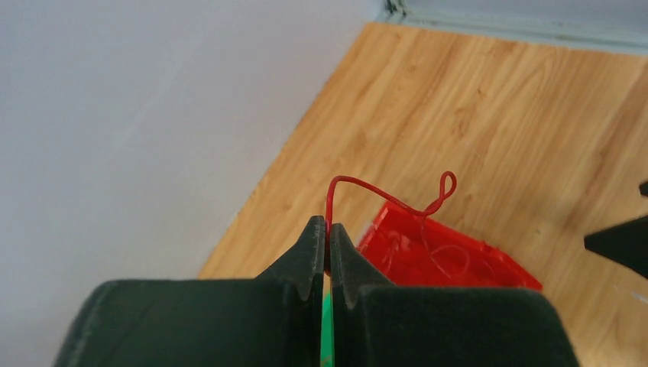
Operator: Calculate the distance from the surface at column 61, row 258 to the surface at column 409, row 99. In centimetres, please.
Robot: Best guess: 54 cm.
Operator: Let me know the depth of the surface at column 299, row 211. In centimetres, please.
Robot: That's 54 cm.
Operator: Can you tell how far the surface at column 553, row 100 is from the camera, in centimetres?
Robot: Somewhere near 44 cm.
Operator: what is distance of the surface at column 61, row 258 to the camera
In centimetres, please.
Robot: The camera is 41 cm from the surface at column 61, row 258.
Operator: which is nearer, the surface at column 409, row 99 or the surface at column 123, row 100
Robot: It looks like the surface at column 123, row 100 is nearer.
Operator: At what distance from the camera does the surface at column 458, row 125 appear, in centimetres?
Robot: 48 cm, roughly.
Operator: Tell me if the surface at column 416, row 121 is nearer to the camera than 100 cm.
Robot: yes
